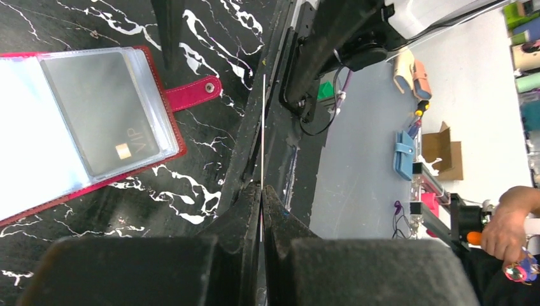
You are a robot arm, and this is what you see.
Check this for me: is the dark grey VIP card narrower than 4 centimeters? Answer in JSON.
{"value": false}

Taking the dark grey VIP card as the reference point, is the red card holder located at <186, 95> to the right or to the left in the picture? Answer in JSON.
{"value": "right"}

